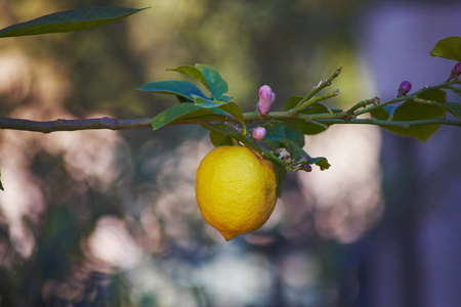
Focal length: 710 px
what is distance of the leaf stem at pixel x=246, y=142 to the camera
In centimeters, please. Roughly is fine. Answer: Roughly 57 centimeters.
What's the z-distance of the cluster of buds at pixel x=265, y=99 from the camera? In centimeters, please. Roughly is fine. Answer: Looks like 55 centimeters.
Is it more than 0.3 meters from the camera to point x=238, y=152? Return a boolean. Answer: true
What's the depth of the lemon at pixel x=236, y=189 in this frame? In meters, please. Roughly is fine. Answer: About 0.58 meters.
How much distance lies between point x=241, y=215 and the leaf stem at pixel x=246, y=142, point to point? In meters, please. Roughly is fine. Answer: It's about 0.06 meters.
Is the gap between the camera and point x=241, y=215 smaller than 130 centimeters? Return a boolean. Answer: true
